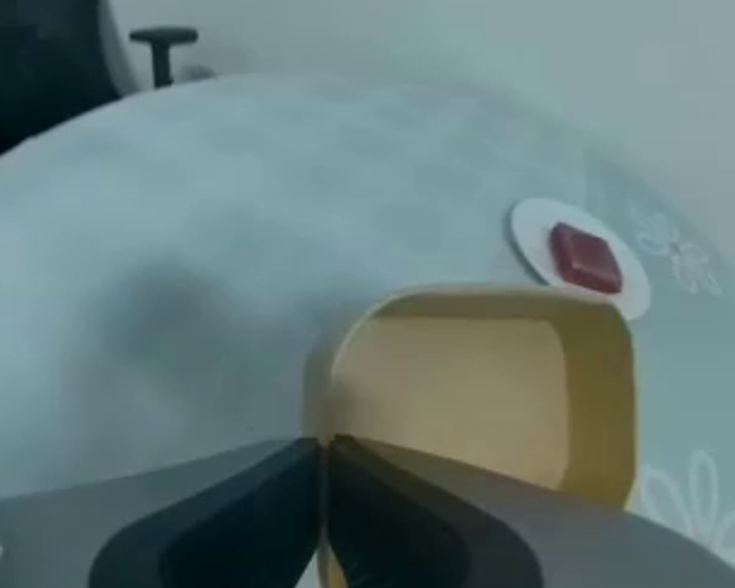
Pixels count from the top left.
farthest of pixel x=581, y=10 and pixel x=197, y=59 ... pixel x=197, y=59
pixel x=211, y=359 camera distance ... 7.9 inches
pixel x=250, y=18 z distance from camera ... 25.3 inches
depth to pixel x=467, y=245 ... 12.3 inches
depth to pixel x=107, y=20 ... 29.9 inches
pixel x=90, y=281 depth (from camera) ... 8.2 inches
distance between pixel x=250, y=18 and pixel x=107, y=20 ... 22.5 inches
